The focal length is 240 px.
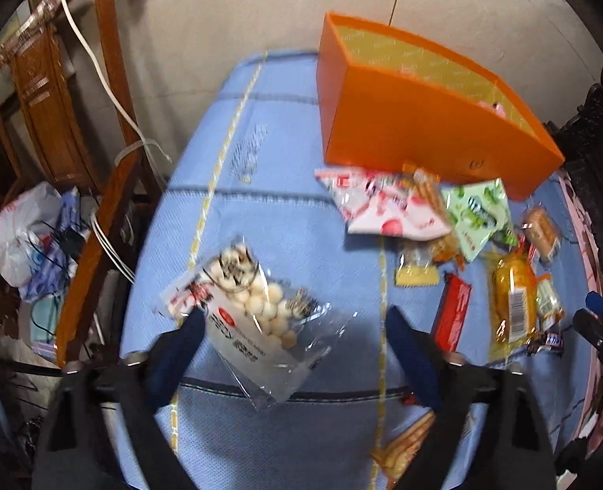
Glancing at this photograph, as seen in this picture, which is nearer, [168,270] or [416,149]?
[168,270]

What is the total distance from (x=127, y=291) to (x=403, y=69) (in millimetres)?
669

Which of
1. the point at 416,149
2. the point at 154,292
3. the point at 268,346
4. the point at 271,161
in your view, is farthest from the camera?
the point at 271,161

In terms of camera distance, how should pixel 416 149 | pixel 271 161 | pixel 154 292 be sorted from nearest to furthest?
pixel 154 292, pixel 416 149, pixel 271 161

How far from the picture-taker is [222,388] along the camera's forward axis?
146mm

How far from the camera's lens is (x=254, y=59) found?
0.328 m

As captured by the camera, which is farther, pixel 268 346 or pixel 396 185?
pixel 396 185

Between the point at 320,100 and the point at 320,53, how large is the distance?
0.286ft

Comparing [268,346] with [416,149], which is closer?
[268,346]

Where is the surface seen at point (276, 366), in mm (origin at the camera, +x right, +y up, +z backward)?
(-14, -70, -128)

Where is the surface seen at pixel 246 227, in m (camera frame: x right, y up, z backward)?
(-0.046, 0.014, -0.200)

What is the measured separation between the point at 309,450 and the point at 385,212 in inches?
7.48

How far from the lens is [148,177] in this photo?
42.5cm

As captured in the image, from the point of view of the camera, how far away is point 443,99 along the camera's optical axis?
5.74 inches

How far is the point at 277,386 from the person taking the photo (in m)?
0.122

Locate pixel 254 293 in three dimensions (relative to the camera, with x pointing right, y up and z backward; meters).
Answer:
(-0.029, -0.030, -0.147)

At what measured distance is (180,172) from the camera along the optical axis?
219 mm

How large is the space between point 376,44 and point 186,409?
0.483 meters

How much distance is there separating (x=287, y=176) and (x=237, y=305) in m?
0.136

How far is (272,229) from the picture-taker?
0.201 metres

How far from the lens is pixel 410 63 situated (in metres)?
0.279

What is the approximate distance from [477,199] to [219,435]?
0.340 m

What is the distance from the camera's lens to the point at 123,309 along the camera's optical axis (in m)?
0.397
